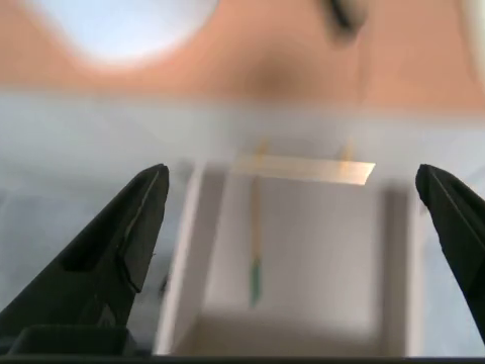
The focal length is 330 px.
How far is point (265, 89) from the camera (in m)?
0.255
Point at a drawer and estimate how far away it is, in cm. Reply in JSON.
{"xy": [337, 307], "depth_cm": 57.5}
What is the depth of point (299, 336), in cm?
56.9
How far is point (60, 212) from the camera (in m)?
1.079
